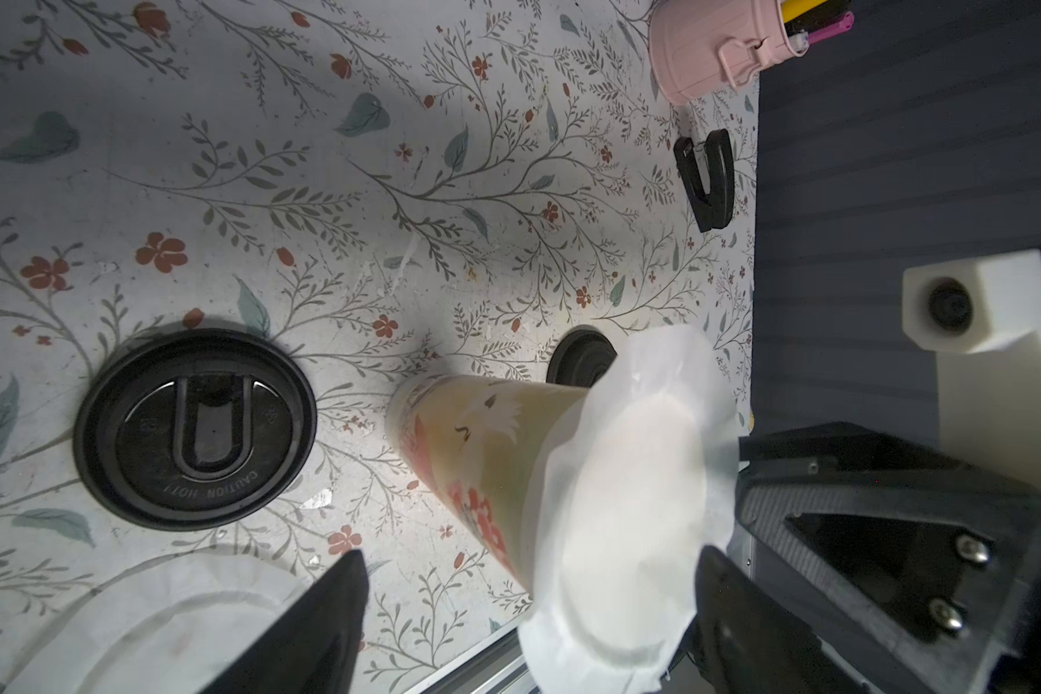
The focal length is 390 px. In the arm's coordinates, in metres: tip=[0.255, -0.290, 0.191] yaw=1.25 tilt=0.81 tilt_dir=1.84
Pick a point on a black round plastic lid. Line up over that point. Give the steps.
Black round plastic lid: pixel (195, 429)
Spot straight below the gripper: (329, 428)
Error right in the image ≈ -0.060 m
Error up in the image ≈ 0.013 m
Image right, in the arm's axes = (cos(yaw), sin(yaw)) = (cos(1.25), sin(1.25)) = (0.315, 0.949)
Image up, in the arm's axes = (-sin(yaw), cos(yaw)) = (-0.949, 0.315)
Move = error right × image right + error up × image up = -0.060 × (0.315, 0.949) + 0.013 × (-0.949, 0.315) = (-0.031, -0.053) m
Goal = tip + move = (0.255, -0.290) + (-0.031, -0.053) = (0.224, -0.343) m
Length of the move = √((-0.031)² + (-0.053)²) = 0.061 m
Lined up before moving (within 0.02 m)? 0.061 ≥ 0.02, so no
